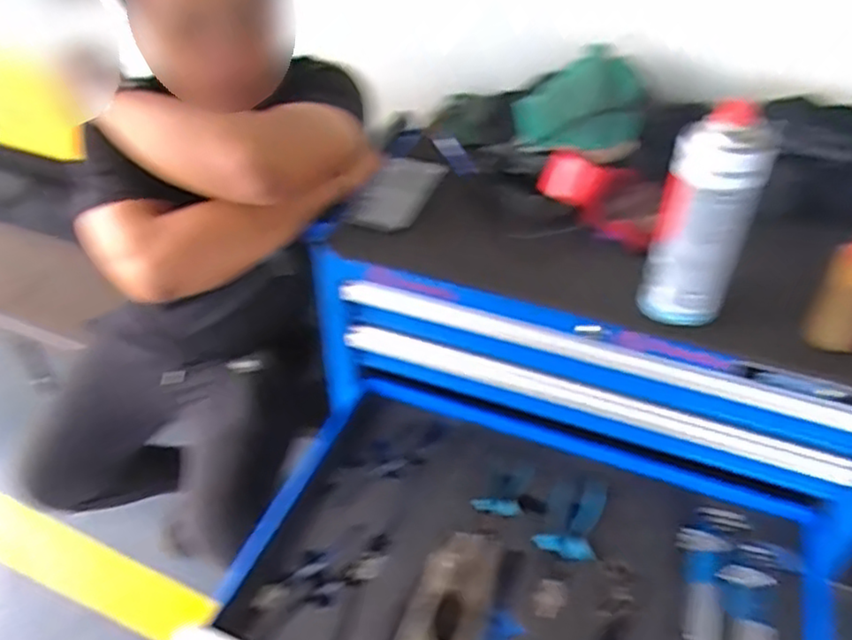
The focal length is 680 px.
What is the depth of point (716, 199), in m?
0.635
